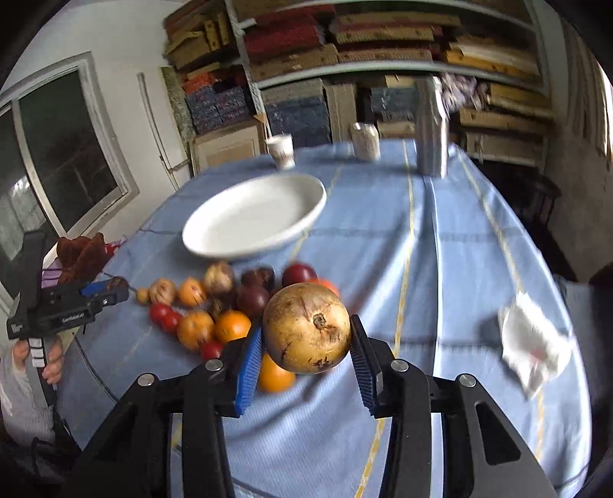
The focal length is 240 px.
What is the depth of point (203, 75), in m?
1.191
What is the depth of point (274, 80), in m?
1.099
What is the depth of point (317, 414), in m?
0.158
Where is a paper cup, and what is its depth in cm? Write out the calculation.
Location: (282, 151)
Opposite edges: (269, 154), (294, 150)
Size in pixels = √((294 - 269)² + (154 - 150)²) = 25 px
Actual size ≈ 6.5 cm
Depth = focal length × actual size / size in pixels = 240 × 6.5 / 25 = 62.4 cm
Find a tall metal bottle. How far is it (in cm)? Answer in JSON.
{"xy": [433, 130], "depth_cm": 35.5}
